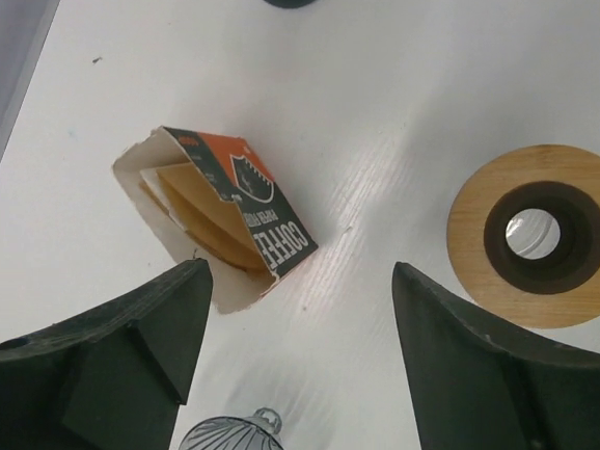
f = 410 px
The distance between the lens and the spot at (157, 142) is 11.4 in.
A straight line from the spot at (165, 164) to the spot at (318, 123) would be 5.9 in long.
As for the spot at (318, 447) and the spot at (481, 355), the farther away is the spot at (318, 447).
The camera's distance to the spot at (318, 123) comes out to 15.1 in.
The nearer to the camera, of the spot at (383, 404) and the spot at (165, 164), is the spot at (165, 164).
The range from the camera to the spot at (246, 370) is 16.8 in.
